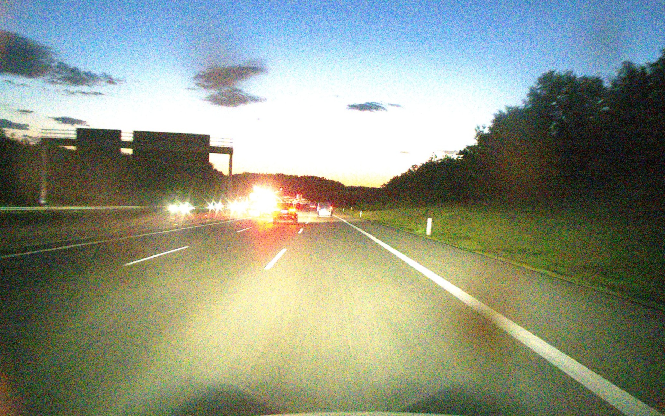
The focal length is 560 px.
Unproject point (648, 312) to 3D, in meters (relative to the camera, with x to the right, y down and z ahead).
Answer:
(4.67, 1.55, 8.41)

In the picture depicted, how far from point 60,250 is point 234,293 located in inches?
398

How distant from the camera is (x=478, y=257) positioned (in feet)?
57.8

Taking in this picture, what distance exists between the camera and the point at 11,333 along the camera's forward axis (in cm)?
649

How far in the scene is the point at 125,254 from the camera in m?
16.0

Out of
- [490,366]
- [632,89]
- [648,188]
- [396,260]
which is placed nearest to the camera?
[490,366]

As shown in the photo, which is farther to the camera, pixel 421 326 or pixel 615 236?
pixel 615 236

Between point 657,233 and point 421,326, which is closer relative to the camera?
point 421,326

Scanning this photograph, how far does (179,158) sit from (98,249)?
164ft

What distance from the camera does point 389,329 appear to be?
6.99m

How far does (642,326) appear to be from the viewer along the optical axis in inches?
294

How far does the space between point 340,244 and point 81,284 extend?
41.8 feet

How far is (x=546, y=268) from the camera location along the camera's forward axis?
47.2ft

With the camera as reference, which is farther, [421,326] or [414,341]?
[421,326]

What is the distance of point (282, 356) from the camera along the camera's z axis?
566 centimetres

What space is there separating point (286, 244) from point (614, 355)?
16.6 m

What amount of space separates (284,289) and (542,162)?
46.2 metres

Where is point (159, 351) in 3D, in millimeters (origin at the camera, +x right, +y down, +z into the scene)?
(-1850, 1448, 5786)

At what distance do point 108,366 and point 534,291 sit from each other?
7.73 m

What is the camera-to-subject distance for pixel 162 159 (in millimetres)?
65962

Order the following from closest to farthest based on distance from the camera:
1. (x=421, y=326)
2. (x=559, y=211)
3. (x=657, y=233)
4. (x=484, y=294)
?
(x=421, y=326), (x=484, y=294), (x=657, y=233), (x=559, y=211)

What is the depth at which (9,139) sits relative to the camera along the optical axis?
6605cm

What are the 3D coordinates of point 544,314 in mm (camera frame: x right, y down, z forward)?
(3022, 1523, 8168)
